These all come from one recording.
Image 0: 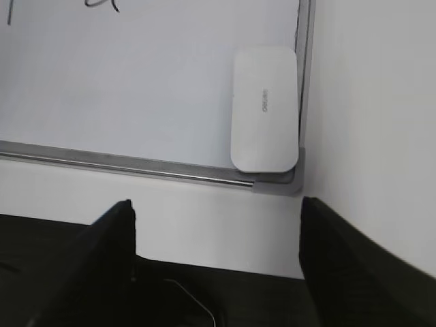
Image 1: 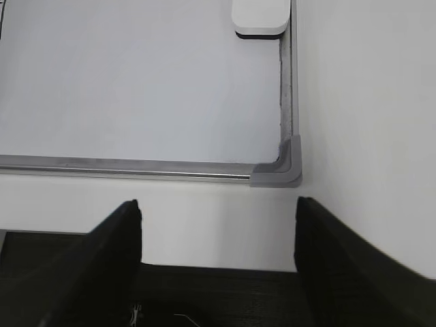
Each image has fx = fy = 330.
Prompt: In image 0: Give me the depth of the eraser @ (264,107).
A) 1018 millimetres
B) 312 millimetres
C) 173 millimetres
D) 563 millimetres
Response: B)

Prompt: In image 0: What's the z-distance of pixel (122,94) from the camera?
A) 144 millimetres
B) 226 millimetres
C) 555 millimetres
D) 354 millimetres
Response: D)

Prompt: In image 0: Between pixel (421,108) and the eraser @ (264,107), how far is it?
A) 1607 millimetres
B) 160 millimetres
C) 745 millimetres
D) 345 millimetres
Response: B)

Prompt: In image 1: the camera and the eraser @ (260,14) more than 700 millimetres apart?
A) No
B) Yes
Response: A)

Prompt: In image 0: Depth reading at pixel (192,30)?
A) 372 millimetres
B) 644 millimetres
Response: A)

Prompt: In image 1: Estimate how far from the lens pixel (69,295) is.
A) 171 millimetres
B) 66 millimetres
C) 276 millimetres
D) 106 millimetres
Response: B)

